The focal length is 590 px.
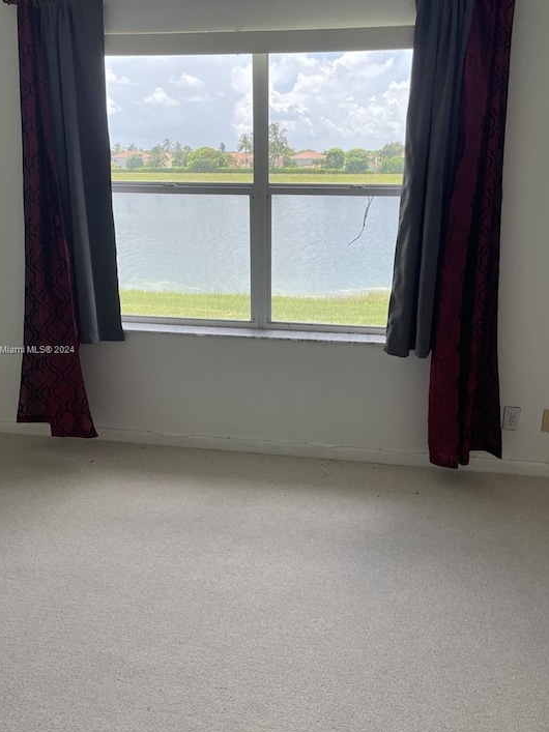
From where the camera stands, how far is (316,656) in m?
1.71

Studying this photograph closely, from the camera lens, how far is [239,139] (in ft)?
8.83

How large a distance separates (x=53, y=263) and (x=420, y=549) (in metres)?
2.03

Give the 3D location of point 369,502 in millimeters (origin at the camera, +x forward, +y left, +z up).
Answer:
(2519, -404, -582)

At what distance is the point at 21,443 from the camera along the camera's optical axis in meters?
3.06

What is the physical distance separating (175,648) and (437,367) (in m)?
1.52

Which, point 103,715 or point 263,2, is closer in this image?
point 103,715

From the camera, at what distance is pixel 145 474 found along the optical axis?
275cm

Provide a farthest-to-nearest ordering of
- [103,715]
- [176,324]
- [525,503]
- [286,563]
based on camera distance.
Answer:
[176,324] > [525,503] > [286,563] > [103,715]

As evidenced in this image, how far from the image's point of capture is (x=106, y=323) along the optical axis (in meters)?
2.86

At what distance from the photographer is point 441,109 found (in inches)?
90.3

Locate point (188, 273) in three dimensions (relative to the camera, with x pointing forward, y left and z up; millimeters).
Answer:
(2920, 433, 463)

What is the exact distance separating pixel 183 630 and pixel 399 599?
70 cm

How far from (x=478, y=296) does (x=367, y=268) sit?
530 mm

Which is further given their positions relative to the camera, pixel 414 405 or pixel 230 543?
pixel 414 405

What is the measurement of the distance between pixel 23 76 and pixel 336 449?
7.31 feet

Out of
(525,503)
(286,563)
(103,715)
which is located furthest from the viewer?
(525,503)

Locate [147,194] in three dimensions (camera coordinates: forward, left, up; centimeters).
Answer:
(284, 62, 84)

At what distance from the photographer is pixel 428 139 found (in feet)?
7.69

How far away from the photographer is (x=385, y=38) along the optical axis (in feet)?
7.86

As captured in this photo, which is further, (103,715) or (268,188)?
(268,188)

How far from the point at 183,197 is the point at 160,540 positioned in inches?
62.6

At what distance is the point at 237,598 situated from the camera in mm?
1941
